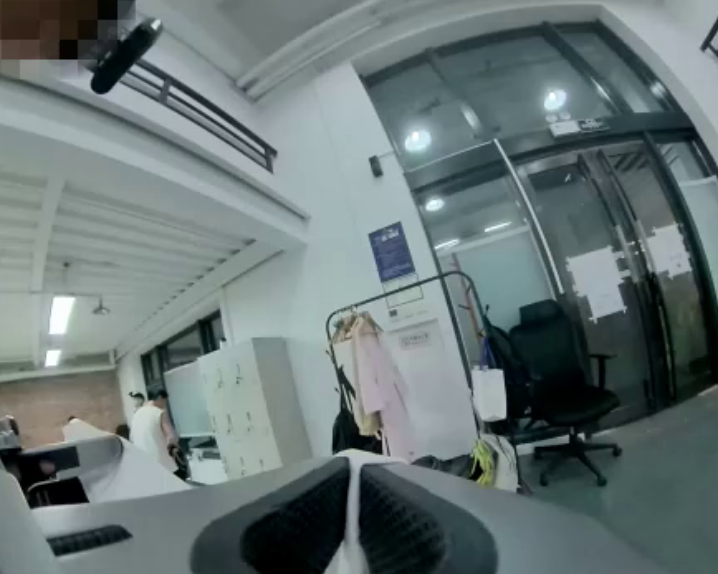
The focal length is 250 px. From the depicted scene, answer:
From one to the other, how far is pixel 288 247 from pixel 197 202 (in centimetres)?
104.5

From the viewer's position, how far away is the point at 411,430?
63.72 inches

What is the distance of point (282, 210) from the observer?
222.1 cm

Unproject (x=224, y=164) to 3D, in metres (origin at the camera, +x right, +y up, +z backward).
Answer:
(-0.929, 0.893, -1.600)

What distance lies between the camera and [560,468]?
1209 mm

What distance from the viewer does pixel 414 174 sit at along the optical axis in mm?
2385

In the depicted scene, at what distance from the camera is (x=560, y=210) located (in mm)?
1902

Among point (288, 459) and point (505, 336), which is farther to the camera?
point (288, 459)

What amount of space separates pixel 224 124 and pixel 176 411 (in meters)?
4.491

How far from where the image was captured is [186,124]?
1.315 meters

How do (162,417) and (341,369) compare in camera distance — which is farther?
(162,417)

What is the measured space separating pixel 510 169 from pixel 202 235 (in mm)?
2899

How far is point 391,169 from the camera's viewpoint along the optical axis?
2.207 metres

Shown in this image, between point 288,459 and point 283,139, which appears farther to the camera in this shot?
point 283,139

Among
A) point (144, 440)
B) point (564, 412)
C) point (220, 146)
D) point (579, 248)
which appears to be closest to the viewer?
point (564, 412)

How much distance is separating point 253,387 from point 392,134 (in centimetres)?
293.9

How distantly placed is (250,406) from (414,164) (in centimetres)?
285.8

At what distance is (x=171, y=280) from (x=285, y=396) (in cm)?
209.1

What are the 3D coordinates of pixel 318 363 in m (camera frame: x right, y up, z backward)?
(-0.379, -0.701, -2.223)

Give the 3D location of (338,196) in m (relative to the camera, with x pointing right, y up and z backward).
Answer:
(-0.194, 0.880, -2.397)

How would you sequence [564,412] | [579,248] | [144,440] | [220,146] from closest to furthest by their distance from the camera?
[564,412], [220,146], [579,248], [144,440]

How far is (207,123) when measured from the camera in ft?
6.173

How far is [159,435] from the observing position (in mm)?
2084
